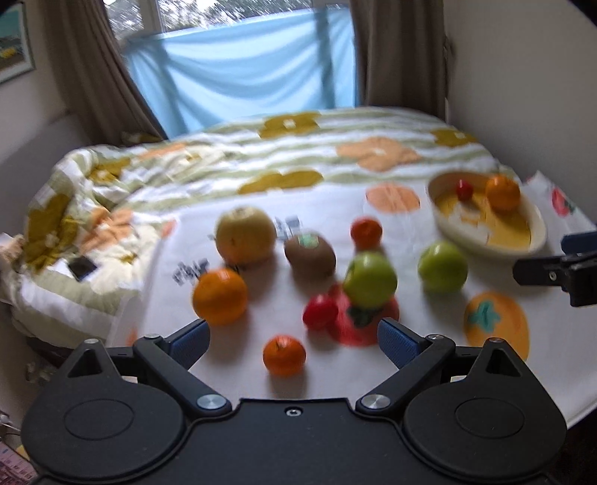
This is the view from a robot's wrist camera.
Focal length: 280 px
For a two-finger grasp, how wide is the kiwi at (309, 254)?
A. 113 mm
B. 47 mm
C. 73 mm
B.
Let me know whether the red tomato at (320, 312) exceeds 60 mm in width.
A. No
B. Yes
A.
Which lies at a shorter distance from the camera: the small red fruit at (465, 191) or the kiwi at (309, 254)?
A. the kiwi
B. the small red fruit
A.
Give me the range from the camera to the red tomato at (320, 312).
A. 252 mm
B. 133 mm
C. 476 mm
A.
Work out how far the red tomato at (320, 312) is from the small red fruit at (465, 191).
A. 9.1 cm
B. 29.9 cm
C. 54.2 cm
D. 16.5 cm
B.
